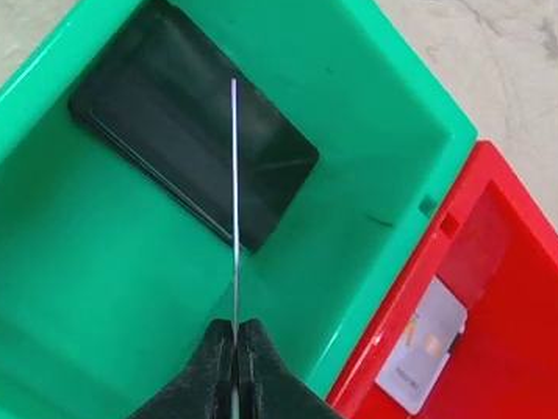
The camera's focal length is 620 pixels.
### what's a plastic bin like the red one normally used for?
holding or storing things

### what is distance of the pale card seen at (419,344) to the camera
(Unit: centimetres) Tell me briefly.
Maybe 29.1 centimeters.

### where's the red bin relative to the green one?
The red bin is right next to the green bin, on its right side.

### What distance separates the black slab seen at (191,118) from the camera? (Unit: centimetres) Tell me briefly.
About 23.6 centimeters.

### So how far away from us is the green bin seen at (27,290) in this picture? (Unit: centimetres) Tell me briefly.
Its depth is about 20.7 centimeters.

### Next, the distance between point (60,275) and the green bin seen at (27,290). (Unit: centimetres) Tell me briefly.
1.2 centimeters

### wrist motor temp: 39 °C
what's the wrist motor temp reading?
The wrist motor temp reads 39 °C.

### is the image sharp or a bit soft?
It's a bit soft, with fine details slightly blurred.

